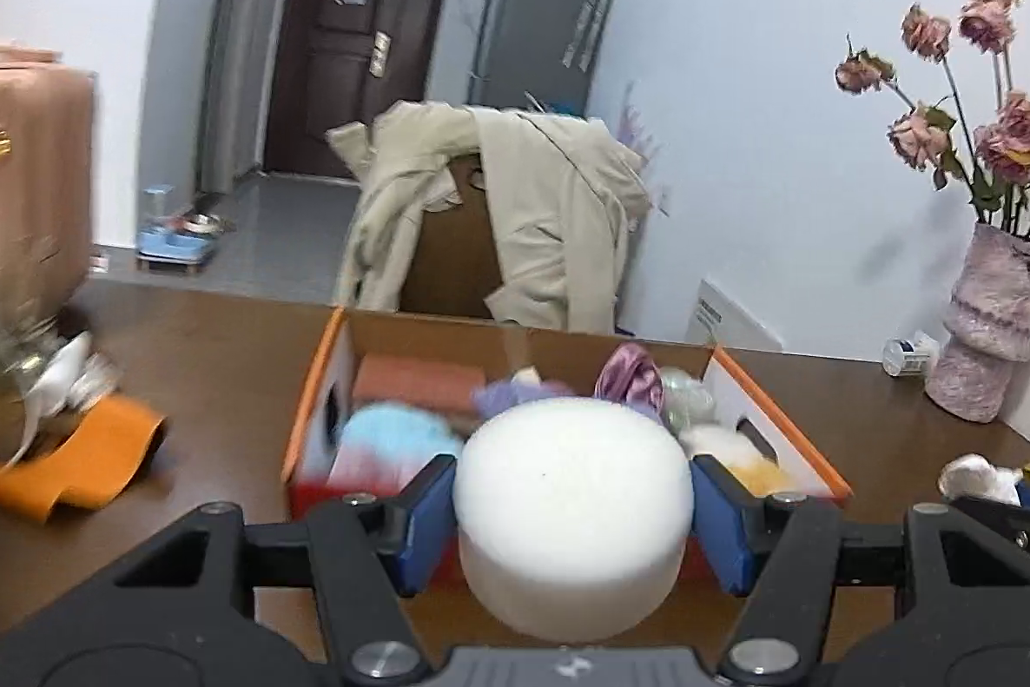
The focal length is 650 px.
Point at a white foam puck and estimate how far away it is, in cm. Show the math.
Position in the image: (572, 500)
Edge pixels: (458, 532), (693, 508)
Apparent span = sqrt((693 - 458)**2 + (532 - 508)**2) = 236 px
Actual span ~ 4.9 cm
Depth = focal length * actual span / apparent span = 650 * 4.9 / 236 = 13.5 cm
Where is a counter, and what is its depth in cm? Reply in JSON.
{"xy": [234, 340], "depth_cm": 54.4}
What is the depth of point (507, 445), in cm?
13.6
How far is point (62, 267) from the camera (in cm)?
44.7
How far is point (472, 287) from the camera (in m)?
1.21
